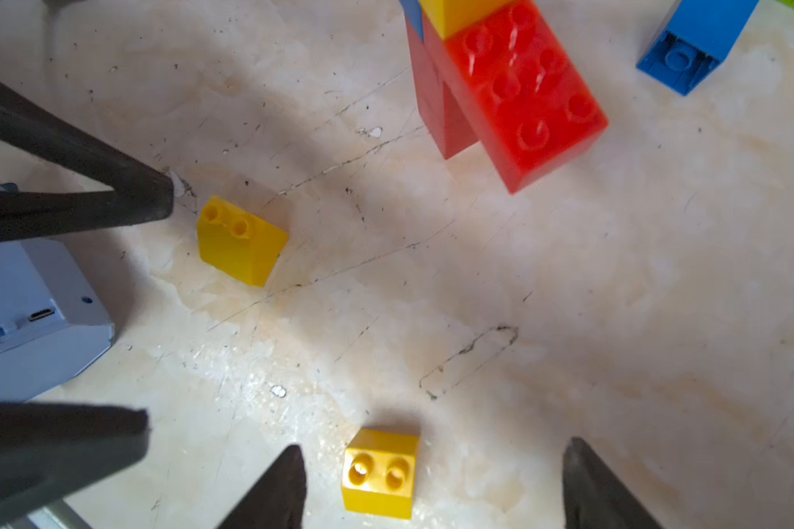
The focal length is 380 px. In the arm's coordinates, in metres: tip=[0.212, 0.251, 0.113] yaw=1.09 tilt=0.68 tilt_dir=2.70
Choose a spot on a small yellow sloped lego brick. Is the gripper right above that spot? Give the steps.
Small yellow sloped lego brick: at (379, 460)
Where the gripper would land: (434, 403)
Error right in the picture: about -0.024 m
Error up in the picture: about -0.019 m
Picture right, in the arm's axes = (cos(yaw), sin(yaw)) = (cos(1.09), sin(1.09)) = (0.462, 0.887)
Picture up, in the arm's axes = (-sin(yaw), cos(yaw)) = (-0.887, 0.462)
Move = error right * picture right + error up * picture up = -0.024 * (0.462, 0.887) + (-0.019) * (-0.887, 0.462) = (0.006, -0.030) m
Target = tip + move = (0.212, 0.251) + (0.006, -0.030) = (0.218, 0.221) m
Distance to move = sqrt(0.006^2 + (-0.030)^2) = 0.031 m
Lined up (within 0.02 m)? 0.031 >= 0.02, so no
